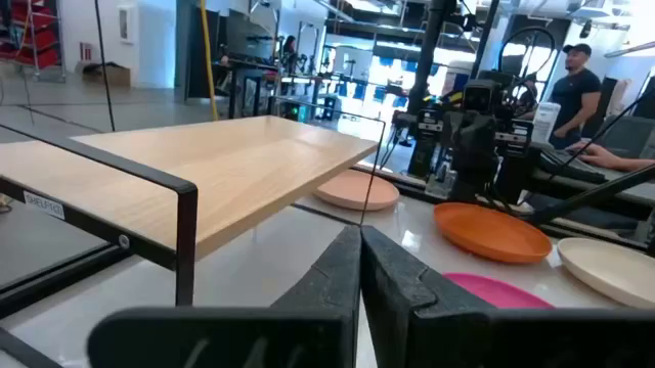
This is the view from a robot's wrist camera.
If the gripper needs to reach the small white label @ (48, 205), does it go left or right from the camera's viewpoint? left
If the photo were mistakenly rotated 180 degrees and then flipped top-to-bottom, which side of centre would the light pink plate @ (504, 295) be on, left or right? left
